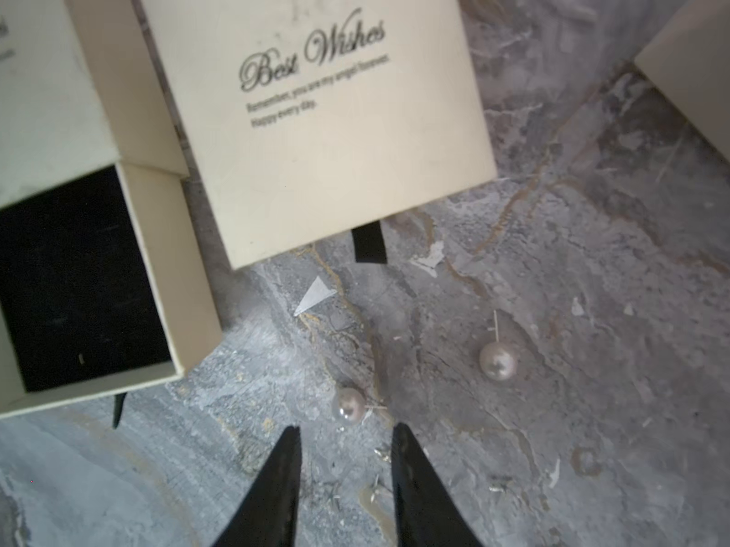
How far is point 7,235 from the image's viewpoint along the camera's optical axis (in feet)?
0.335

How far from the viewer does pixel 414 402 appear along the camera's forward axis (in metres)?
0.134

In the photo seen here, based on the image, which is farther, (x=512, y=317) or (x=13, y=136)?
(x=512, y=317)

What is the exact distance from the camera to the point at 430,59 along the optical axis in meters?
0.082

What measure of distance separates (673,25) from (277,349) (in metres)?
0.185

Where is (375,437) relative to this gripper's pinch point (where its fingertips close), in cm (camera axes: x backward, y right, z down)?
(-4.0, 0.9, 1.8)

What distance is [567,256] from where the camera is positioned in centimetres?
12.4

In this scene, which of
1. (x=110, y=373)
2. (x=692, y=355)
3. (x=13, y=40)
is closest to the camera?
(x=13, y=40)

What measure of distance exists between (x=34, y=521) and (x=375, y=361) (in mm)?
186

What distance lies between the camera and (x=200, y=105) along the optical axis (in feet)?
0.269

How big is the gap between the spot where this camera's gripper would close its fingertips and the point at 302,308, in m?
0.053

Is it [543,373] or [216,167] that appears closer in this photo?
[216,167]

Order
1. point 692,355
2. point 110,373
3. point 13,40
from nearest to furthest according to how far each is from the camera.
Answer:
point 13,40, point 110,373, point 692,355

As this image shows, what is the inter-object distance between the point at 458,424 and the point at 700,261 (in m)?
0.110

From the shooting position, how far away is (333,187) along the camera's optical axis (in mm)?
86

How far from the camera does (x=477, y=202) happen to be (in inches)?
4.77

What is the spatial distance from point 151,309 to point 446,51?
12.1 cm

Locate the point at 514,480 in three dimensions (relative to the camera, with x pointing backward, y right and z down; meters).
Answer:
(-0.139, 0.065, 0.085)

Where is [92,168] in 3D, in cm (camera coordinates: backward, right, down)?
(-8.6, -8.1, -2.9)

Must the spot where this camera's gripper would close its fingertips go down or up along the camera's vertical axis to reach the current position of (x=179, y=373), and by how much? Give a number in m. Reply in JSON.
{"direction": "up", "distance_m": 0.020}

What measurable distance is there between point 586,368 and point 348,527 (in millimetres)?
124

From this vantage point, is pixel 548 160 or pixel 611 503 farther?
pixel 611 503

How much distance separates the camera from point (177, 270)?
0.337 feet

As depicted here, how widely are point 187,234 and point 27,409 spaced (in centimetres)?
7.7

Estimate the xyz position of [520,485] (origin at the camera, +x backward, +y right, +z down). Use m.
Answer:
(-0.139, 0.068, 0.087)

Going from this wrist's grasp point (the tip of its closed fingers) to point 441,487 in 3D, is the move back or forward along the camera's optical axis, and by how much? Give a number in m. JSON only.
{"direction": "back", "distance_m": 0.026}

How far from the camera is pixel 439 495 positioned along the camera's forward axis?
2.66 inches
